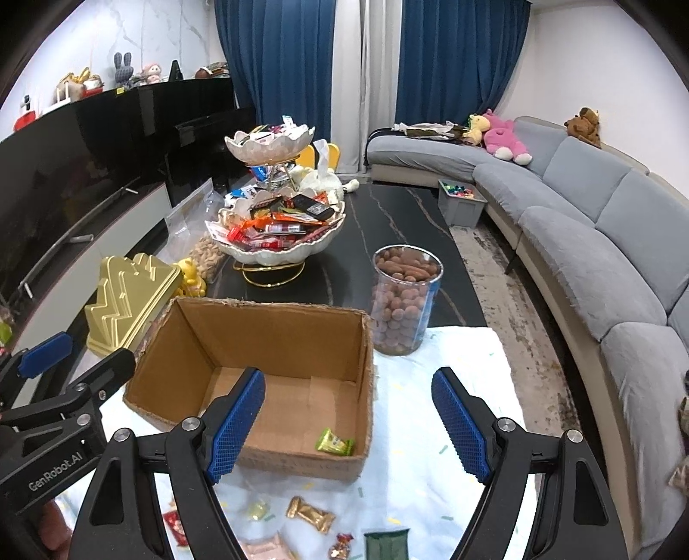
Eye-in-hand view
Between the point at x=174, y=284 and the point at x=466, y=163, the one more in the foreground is the point at x=174, y=284.
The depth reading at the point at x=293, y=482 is 0.259 m.
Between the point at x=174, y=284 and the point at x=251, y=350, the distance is 0.198 m.
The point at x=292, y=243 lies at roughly 0.471 m from the camera.
